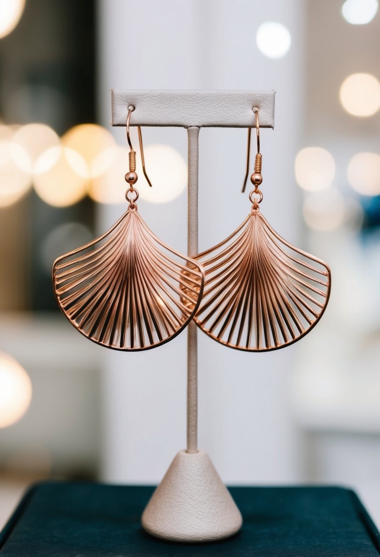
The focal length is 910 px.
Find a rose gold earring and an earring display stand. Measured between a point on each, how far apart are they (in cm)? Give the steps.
Rose gold earring: pixel (127, 281), depth ≈ 22.7 cm
Earring display stand: pixel (191, 466), depth ≈ 23.4 cm
Difference across the image ≈ 5.0 cm
Depth difference = 23.4 − 22.7 = 0.7 cm
Total distance = √(difference across the image² + depth difference²) = √(5.0² + 0.7²) = 5.0 cm
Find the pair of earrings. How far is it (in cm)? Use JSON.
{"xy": [195, 287], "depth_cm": 22.4}
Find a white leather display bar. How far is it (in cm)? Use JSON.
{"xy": [193, 108], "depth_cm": 23.1}
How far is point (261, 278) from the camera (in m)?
0.231
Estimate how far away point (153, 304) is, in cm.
22.7
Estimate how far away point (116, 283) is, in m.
0.227
